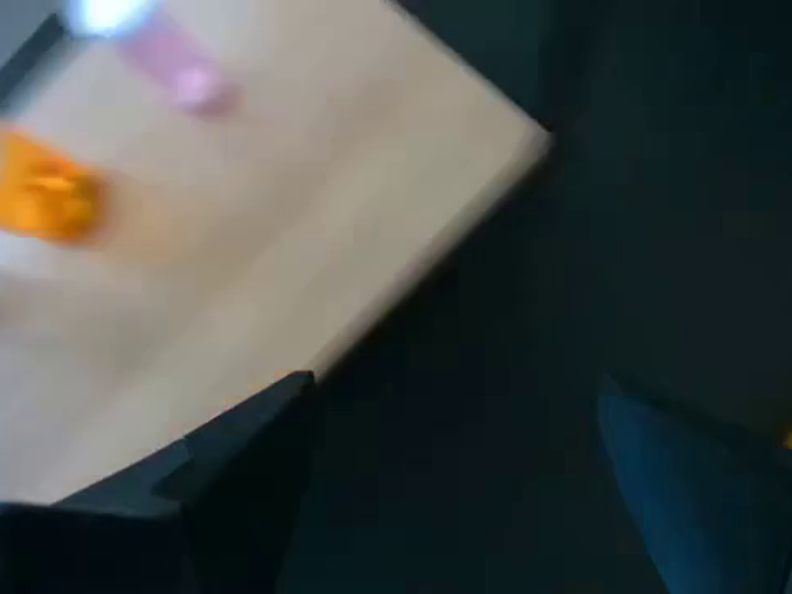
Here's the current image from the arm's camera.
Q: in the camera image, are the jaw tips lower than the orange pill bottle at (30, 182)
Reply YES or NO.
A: YES.
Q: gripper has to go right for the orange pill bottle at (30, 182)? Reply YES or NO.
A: NO
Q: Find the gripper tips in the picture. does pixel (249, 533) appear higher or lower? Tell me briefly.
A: In the picture, pixel (249, 533) appears lower than the gripper tips.
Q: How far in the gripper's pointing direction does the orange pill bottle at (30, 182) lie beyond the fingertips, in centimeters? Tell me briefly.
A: About 10.8 cm along the axis.
